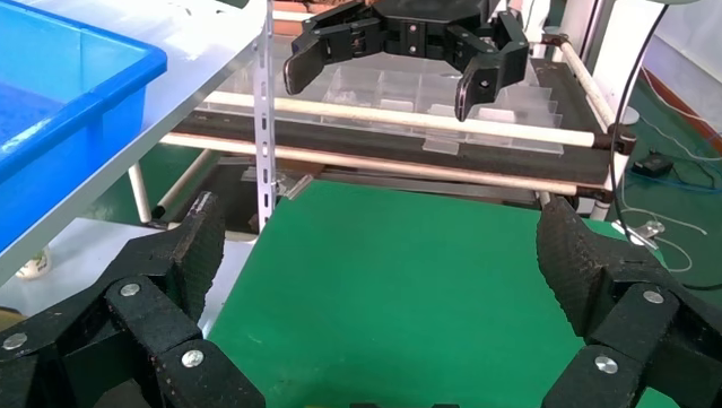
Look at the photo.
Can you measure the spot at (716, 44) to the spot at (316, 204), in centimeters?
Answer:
305.6 centimeters
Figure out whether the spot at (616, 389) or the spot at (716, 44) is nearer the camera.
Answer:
the spot at (616, 389)
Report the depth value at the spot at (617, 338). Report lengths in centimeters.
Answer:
9.5 centimeters
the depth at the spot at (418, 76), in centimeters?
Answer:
125.6 centimeters
